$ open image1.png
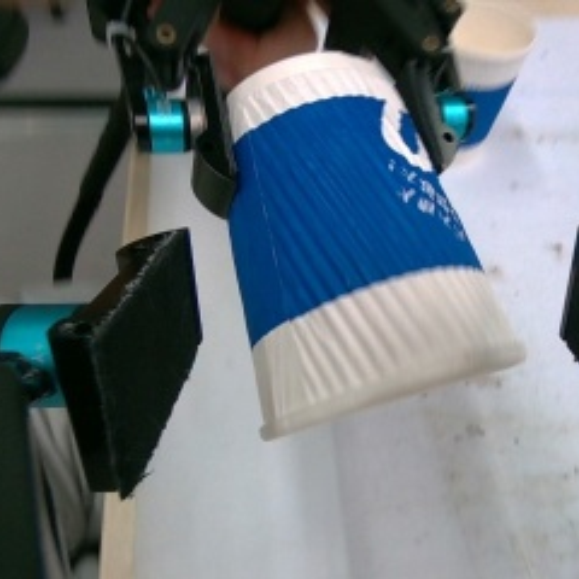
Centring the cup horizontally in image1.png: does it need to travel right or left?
left

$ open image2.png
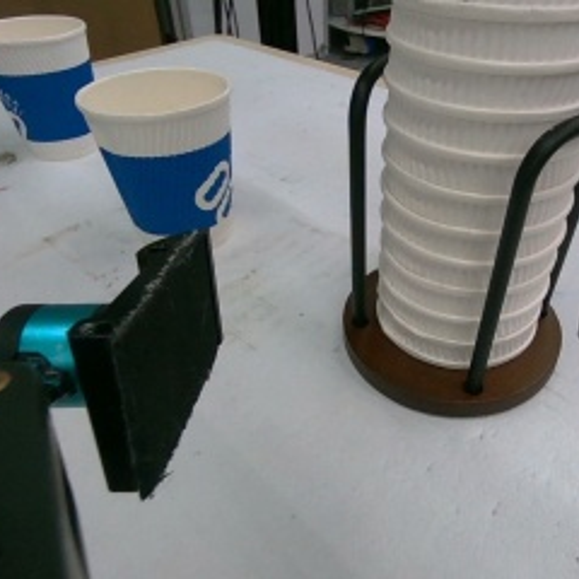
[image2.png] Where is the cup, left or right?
left

